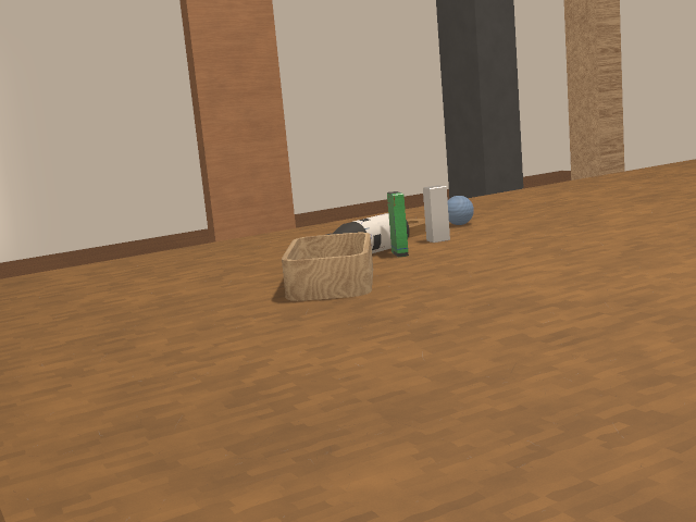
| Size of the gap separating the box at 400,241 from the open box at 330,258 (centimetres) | 6 |
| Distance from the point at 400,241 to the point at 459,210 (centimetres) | 20 |
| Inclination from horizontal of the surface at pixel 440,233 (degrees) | 90 |
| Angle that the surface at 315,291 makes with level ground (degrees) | 90 |
